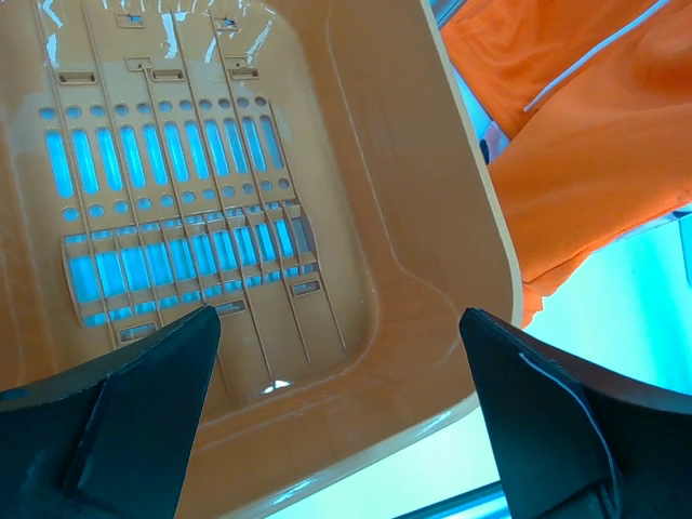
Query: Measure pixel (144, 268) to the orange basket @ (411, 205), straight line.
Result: roughly 19.9 cm
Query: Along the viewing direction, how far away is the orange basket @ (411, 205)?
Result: It's 30.6 cm away.
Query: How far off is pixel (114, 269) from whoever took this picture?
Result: The camera is 29.6 cm from pixel (114, 269).
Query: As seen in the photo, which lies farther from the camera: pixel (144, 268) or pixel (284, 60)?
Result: Probably pixel (284, 60).
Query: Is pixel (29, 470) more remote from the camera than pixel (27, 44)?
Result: Nope.
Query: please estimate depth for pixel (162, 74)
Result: About 33.7 cm.
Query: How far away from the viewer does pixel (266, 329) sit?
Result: Maybe 32.8 cm.
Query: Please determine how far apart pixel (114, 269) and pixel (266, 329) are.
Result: The distance is about 11.7 cm.
